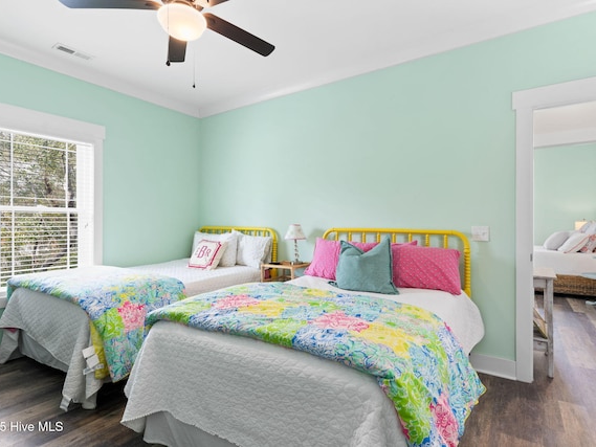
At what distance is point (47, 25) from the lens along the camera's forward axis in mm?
2702

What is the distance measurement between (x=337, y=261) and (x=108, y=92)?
9.96ft

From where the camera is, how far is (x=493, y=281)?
2670 millimetres

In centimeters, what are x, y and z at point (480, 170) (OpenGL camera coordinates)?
(145, 42, -271)

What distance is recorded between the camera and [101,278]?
2707 millimetres

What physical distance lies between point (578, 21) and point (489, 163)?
1081 millimetres

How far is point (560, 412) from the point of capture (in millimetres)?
2114

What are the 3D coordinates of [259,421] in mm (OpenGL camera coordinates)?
(-159, -812, -1407)

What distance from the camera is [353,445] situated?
1.18 m

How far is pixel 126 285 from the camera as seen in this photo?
258 cm

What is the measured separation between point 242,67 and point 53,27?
153 centimetres

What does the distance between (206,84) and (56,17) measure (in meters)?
1.47

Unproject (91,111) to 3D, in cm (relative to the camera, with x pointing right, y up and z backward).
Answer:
(-213, 116, -357)

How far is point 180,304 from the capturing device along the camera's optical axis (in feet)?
6.50

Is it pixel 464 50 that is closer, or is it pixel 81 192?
pixel 464 50

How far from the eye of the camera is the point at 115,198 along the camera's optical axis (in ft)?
12.4

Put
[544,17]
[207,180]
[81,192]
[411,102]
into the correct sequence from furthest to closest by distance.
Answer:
[207,180] → [81,192] → [411,102] → [544,17]

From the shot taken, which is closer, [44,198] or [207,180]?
[44,198]

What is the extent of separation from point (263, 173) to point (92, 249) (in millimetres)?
1993

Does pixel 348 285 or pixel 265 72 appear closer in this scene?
pixel 348 285

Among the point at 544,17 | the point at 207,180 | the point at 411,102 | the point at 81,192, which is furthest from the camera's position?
the point at 207,180

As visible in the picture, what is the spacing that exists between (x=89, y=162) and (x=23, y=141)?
0.56 metres

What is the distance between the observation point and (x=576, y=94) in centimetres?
234
